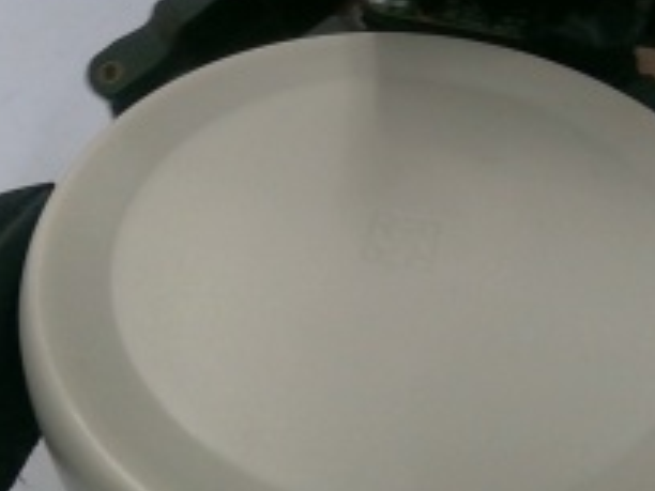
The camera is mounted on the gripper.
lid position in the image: (399, 319)
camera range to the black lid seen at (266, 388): not found
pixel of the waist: no waist in view
